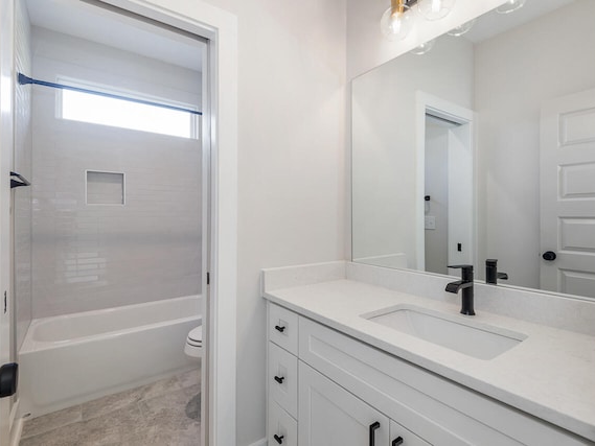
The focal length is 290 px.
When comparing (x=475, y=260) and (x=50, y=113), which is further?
(x=50, y=113)

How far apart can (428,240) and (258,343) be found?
95 cm

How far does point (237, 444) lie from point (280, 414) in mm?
281

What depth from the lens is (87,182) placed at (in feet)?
7.92

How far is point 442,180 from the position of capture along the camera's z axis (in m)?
1.38

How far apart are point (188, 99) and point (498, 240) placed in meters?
2.88

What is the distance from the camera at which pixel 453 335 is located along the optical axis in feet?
3.60

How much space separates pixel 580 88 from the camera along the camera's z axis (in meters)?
0.97

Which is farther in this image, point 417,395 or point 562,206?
point 562,206

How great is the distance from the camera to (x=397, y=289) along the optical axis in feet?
4.76

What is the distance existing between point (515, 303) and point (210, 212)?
125 centimetres

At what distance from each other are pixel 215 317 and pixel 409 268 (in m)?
0.94

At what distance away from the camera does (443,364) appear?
2.39 ft

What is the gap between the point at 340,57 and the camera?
5.56ft

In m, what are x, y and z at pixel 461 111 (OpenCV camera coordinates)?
(0.69, -0.48, 1.27)

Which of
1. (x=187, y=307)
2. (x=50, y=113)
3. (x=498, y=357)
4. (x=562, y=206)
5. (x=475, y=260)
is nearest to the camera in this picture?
(x=498, y=357)

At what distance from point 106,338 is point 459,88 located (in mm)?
2548

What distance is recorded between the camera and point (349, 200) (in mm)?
1736

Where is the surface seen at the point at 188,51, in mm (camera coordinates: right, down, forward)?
(-972, -1528, 2593)

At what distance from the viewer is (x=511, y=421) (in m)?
0.62

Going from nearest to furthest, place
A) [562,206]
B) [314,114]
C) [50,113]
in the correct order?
1. [562,206]
2. [314,114]
3. [50,113]

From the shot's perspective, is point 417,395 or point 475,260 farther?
point 475,260

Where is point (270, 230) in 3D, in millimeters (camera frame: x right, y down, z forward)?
(-137, 36, 1458)
